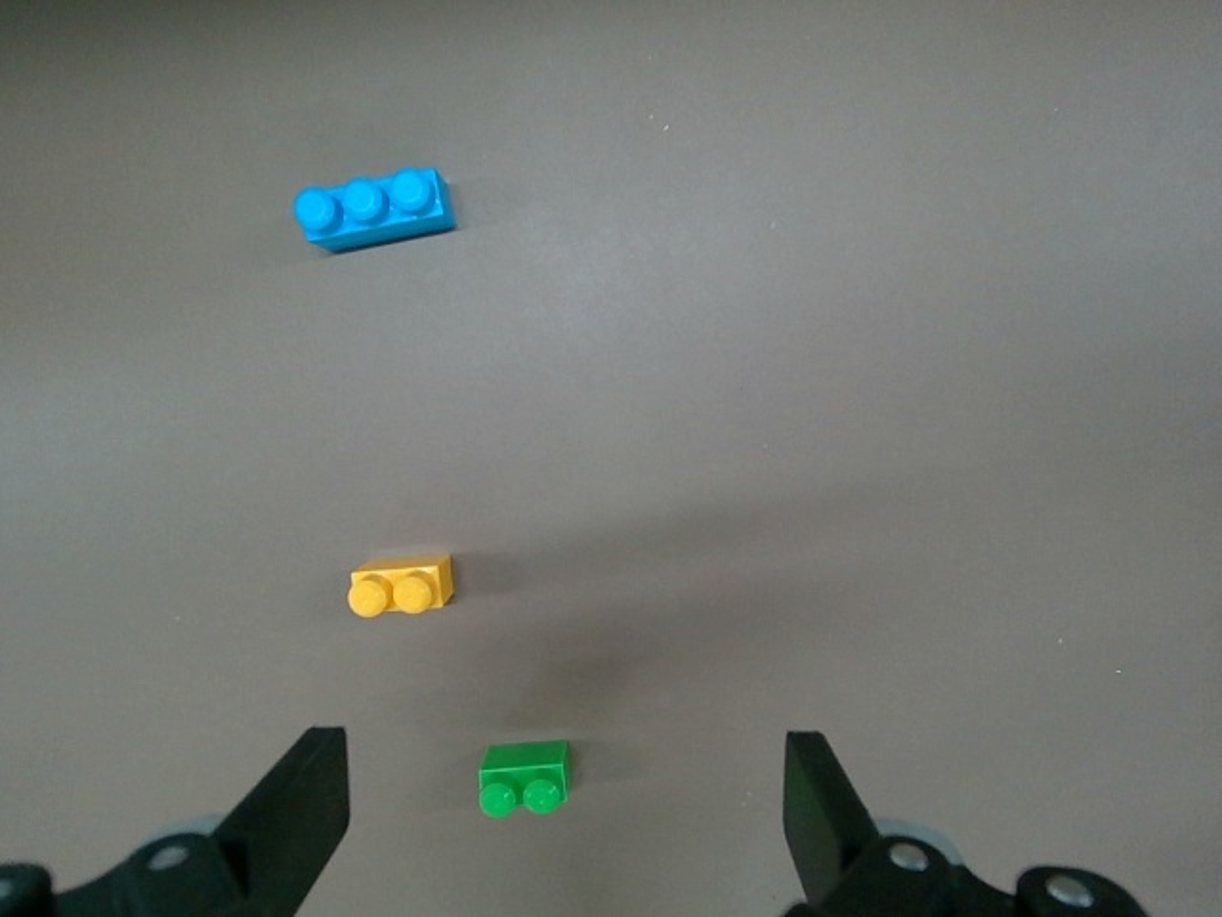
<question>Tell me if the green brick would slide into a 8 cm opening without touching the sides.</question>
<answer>Yes.</answer>
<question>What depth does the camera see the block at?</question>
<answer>Approx. 50.5 cm.</answer>
